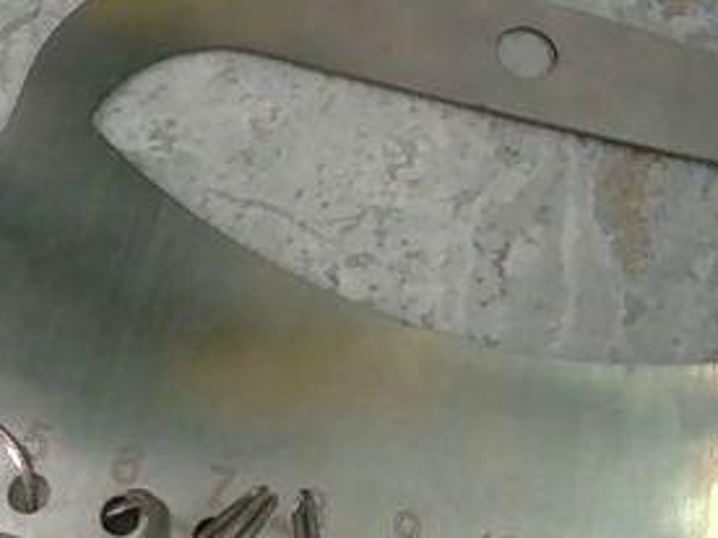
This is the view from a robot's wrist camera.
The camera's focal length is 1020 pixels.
### Estimate how far from the lens the flat steel plate at pixel [503, 385] is. Use meters. Roughly is fine. Leave out the unit.
0.12

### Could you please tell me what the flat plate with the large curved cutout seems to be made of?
Metal, probably steel

### Estimate depth: the surface at [433, 87]. Use meters. Roughly is fine. Leave out the unit.
0.13

### What's the depth of the surface at [305, 297] in this frame (meters)? Roughly is fine. Leave out the unit.
0.12

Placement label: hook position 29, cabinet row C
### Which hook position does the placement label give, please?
Hook position 29

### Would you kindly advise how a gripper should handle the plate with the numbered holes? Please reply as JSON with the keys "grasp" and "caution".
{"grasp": "Hold it firmly by the solid band beside the large cutout", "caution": "Keep it level and avoid snagging the pieces hooked through the holes"}

### If I'm looking through this camera, how far away is the surface at [48, 235] (meters)? Roughly is fine. Leave out the unit.
0.12

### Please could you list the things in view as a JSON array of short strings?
["plate with a large curved cutout and numbered holes", "curved metal pieces at some of the holes", "mottled grey stone-like surface"]

